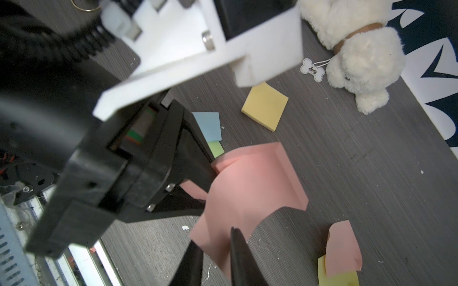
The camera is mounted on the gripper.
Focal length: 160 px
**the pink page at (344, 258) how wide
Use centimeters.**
Roughly 6.3 centimeters.

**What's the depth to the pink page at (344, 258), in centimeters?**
Roughly 28.0 centimeters.

